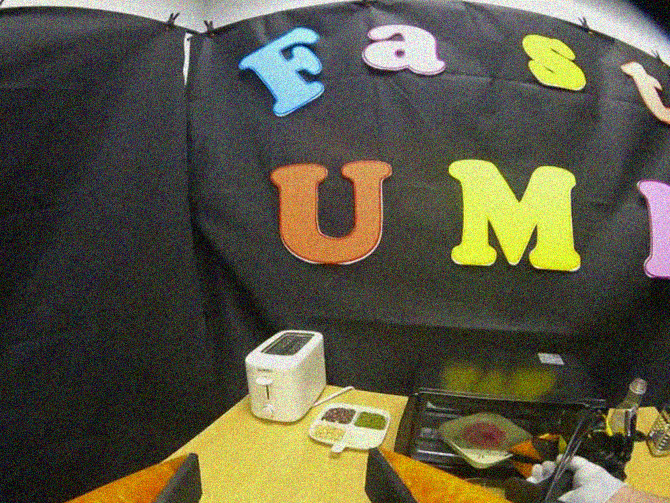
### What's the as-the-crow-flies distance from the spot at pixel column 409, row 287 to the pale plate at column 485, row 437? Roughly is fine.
Around 45 cm.

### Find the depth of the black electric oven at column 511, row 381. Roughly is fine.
That's 45 cm.

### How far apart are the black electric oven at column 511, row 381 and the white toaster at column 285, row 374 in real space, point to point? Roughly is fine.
About 41 cm.

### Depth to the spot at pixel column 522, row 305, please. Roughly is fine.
About 74 cm.

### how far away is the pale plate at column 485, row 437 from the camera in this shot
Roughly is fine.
45 cm.

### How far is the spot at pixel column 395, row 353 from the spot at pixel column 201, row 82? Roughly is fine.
My estimate is 104 cm.

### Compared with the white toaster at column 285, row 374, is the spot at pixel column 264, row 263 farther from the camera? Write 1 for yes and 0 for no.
1

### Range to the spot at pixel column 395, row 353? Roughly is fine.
It's about 83 cm away.

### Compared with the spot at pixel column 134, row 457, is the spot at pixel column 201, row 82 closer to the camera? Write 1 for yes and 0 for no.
0

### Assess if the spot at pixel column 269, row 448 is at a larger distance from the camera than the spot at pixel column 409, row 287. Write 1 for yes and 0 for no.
0

